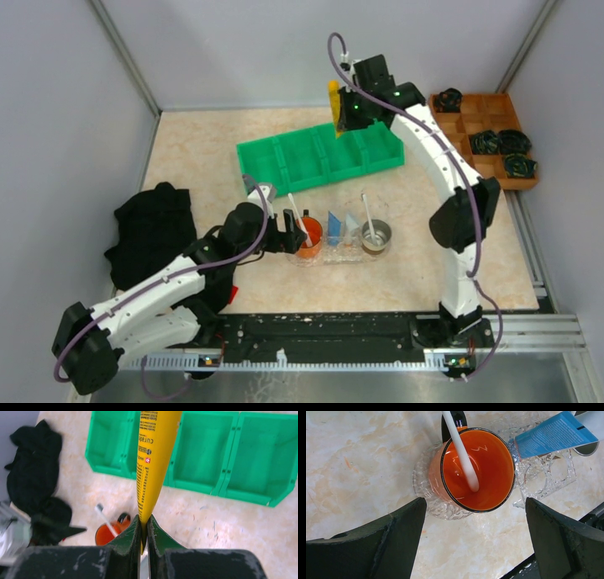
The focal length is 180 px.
approach-axis distance from fingertips to the orange cup at [491, 462] ... 0.082 m
sideways alignment to the orange cup at [491, 462] ... right 0.021 m
